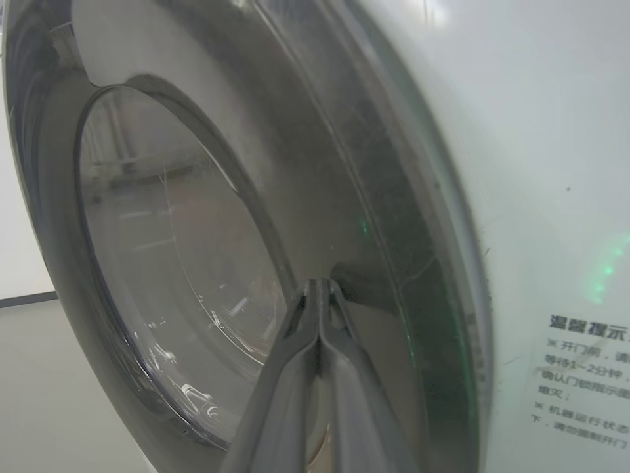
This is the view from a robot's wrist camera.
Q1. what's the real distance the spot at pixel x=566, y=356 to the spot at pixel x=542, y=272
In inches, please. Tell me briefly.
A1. They're about 1.1 inches apart.

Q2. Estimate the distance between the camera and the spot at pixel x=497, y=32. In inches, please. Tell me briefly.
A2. Its depth is about 3.2 inches.

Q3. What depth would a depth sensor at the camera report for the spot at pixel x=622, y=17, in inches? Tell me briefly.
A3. 2.6 inches.

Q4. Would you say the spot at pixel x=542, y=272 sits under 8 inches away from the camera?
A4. Yes

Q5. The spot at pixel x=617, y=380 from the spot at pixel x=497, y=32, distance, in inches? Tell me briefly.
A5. I get 4.0 inches.

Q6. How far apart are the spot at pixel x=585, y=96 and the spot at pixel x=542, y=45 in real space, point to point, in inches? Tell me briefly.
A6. About 0.6 inches apart.

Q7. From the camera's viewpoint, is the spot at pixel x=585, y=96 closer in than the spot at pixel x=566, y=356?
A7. Yes

